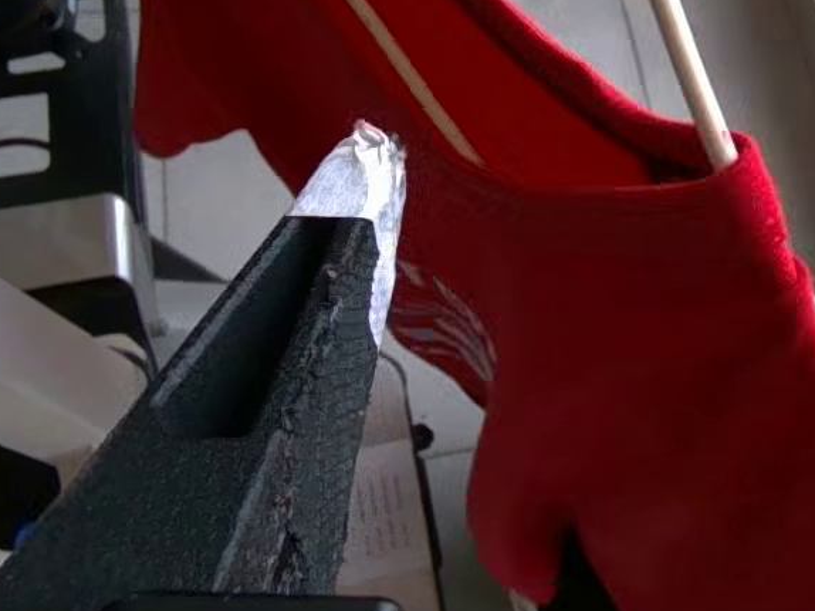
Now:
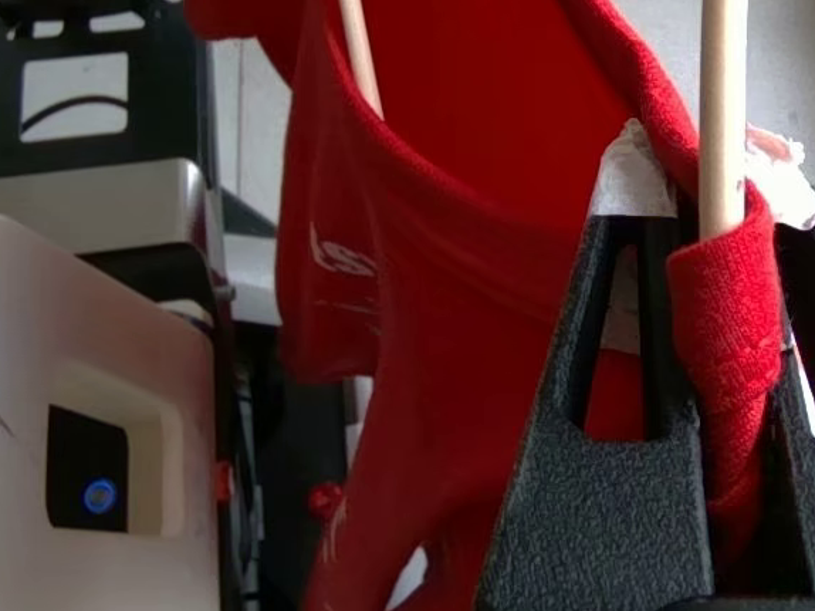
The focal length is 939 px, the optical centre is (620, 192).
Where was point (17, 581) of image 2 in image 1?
out of view
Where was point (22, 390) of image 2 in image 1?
out of view
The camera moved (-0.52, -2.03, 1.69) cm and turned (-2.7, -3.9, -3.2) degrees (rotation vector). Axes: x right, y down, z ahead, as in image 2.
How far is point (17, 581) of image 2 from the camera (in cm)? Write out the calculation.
In image 1: out of view, so can't triangulate
Depth by eye ≈ 27.2 cm
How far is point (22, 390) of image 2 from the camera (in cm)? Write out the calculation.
In image 1: out of view, so can't triangulate
Depth by eye ≈ 28.7 cm
